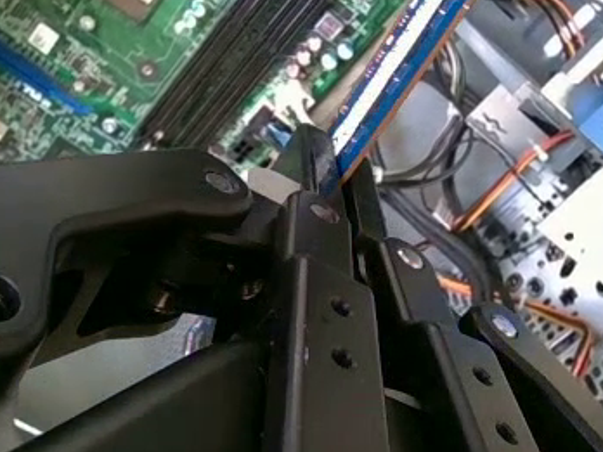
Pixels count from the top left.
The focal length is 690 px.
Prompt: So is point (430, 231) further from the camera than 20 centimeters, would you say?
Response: Yes.

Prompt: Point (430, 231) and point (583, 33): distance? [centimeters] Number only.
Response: 12.6

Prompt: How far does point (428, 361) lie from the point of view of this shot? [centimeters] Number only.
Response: 9.6

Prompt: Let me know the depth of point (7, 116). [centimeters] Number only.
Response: 36.9

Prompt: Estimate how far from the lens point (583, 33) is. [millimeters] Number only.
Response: 342

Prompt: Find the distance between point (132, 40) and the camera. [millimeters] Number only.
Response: 351

